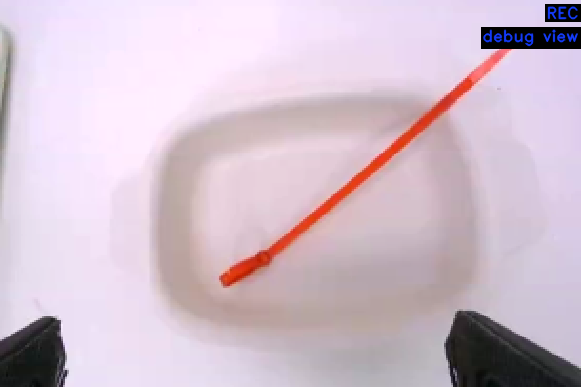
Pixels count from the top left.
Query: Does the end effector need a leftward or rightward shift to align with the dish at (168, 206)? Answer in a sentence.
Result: To reach the dish at (168, 206), the hand has to go left.
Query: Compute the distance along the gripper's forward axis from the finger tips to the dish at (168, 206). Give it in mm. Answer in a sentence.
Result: In the gripper's forward direction, the gap from the tips to the dish at (168, 206) measures 155 millimetres.
